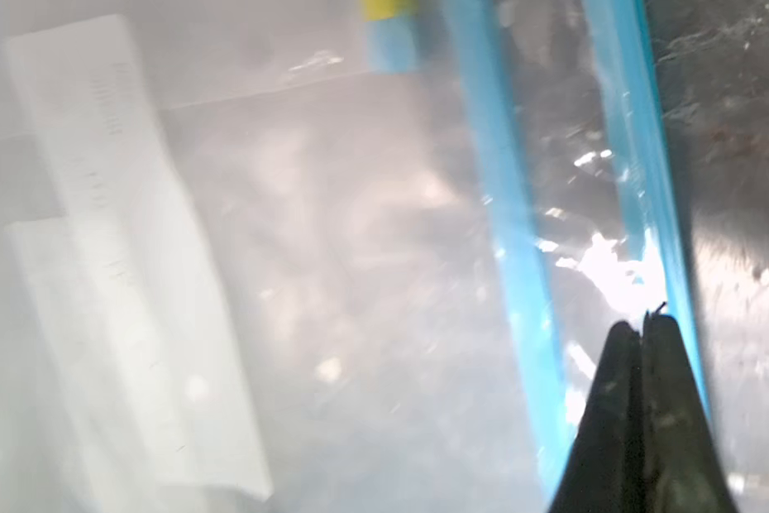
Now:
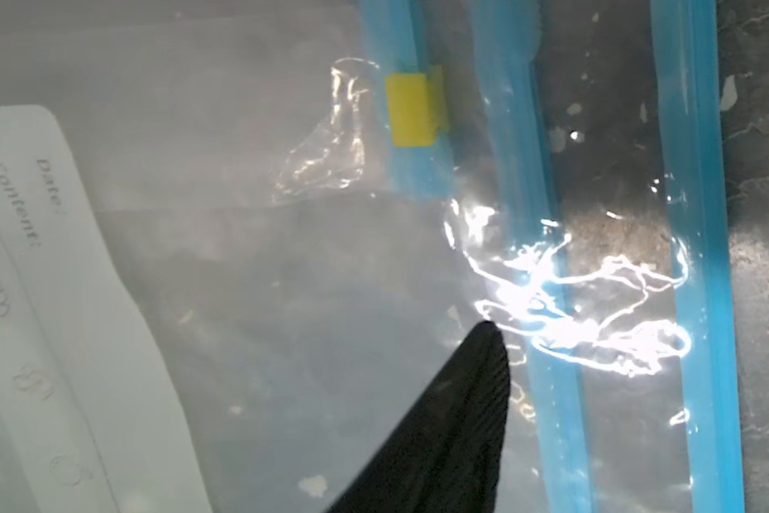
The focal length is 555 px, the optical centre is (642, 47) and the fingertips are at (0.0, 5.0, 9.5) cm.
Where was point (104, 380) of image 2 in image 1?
[170, 265]
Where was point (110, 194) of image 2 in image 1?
[169, 93]
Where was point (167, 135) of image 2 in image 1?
[208, 36]
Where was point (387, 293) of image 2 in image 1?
[375, 167]
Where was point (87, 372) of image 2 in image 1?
[158, 259]
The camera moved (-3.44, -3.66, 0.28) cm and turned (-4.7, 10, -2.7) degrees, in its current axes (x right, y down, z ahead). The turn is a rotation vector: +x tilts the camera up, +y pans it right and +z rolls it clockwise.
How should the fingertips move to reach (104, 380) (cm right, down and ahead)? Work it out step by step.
Match in image 1: (170, 265)
Lens distortion: small
Without the rotation = (170, 265) rotated by (4.7, -10, 2.7) degrees = (-20, 222)
Shift in y = 222 - 380 = -158 px
Pixels from centre = 222 - 47 = 175 px
Depth = (focal length * move down - pixels from centre * move ahead) / shift = (555 * (-3.66) - 175 * 0.28) / (-158) = (-2031.3 - 49) / (-158) = -2080.3 / (-158) = 13.2 cm
Right of the camera ≈ -12.8 cm
Down from the camera ≈ 7.4 cm
Offset = (right, down, depth) - fingertips = (-12.8, 7.4, 13.2) - (0.0, 5.0, 9.5) = (-12.8, 2.4, 3.7) cm
If I closed now, would that point be between the fingertips? no
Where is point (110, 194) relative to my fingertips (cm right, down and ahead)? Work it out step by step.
Match in image 1: (169, 93)
Lens distortion: small
Without the rotation = (169, 93) rotated by (4.7, -10, 2.7) degrees = (-29, 23)
Shift in y = 23 - 194 = -171 px
Pixels from centre = 23 - 47 = -24 px
Depth = (focal length * move down - pixels from centre * move ahead) / shift = (555 * (-3.66) - (-24) * 0.28) / (-171) = (-2031.3 - (-6.72)) / (-171) = -2024.58 / (-171) = 11.8 cm
Right of the camera = (x - centre x) * depth / focal length = (110 - 642) * 11.8 / 555 = -11.3 cm
Down from the camera = (y - centre y) * depth / focal length = (194 - 47) * 11.8 / 555 = 3.1 cm
Offset = (right, down, depth) - fingertips = (-11.3, 3.1, 11.8) - (0.0, 5.0, 9.5) = (-11.3, -1.9, 2.3) cm
If I closed now, would that point be between the fingertips? no
